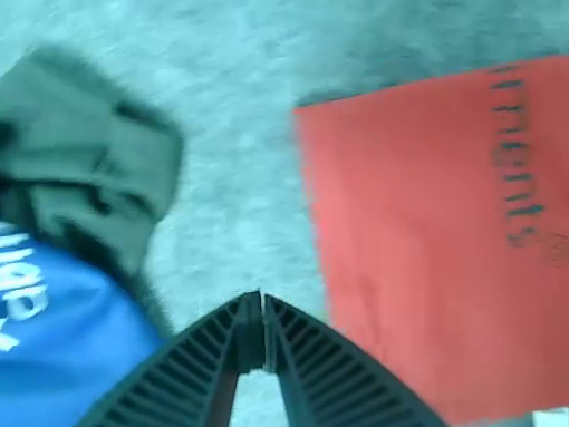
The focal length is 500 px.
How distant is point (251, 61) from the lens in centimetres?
20.9

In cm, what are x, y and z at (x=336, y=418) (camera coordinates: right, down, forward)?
(0.9, 3.5, 8.6)

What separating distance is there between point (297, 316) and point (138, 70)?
141 mm

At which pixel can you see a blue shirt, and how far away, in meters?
(13, 333), 0.194 meters

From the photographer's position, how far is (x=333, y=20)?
0.205 metres

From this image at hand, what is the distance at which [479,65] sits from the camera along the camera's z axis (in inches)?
8.05

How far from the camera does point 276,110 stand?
0.212 metres

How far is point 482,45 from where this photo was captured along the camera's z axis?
203mm

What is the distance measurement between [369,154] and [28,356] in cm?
15.8

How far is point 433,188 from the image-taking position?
212 millimetres

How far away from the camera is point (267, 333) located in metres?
0.119

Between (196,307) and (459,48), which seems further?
(196,307)

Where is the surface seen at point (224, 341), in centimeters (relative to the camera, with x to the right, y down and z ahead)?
(-1.3, 2.8, 11.1)

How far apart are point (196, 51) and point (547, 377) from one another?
21.0 centimetres

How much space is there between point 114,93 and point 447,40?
13.9 centimetres

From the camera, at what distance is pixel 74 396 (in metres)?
0.205

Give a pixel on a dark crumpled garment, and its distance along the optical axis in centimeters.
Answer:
(82, 166), 20.4 centimeters

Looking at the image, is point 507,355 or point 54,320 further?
point 507,355

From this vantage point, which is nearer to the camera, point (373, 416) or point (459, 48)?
point (373, 416)
